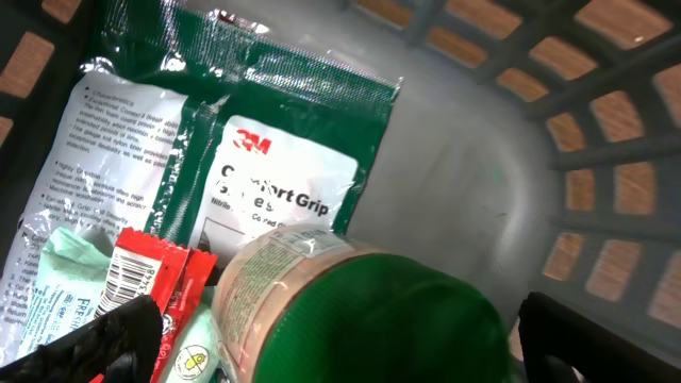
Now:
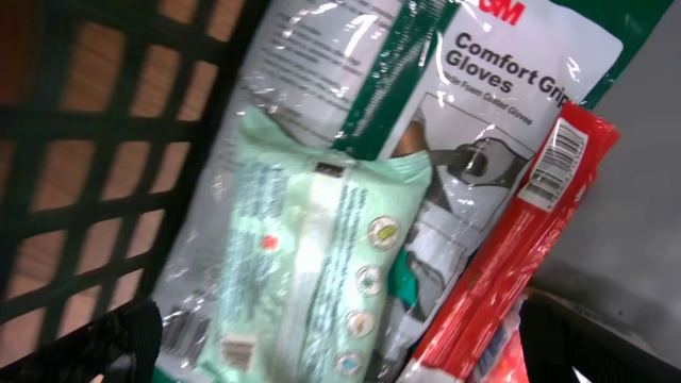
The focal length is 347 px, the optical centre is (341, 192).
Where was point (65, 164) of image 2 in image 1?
out of view
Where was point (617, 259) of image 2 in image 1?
hidden
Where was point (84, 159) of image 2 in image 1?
out of view
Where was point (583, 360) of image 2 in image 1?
on the gripper
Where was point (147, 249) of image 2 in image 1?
out of view
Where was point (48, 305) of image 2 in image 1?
out of view
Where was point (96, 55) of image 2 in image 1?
out of view
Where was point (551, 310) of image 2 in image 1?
on the gripper
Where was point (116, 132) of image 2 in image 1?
out of view
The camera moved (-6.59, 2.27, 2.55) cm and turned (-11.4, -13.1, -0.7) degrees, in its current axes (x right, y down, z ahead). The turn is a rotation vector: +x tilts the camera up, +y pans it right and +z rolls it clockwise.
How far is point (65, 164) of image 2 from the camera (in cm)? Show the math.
Match in image 1: out of view, so can't triangulate
Depth by eye ≈ 11.1 cm
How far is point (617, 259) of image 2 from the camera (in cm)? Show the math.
Match in image 1: hidden, so can't triangulate
Depth by eye ≈ 14.4 cm
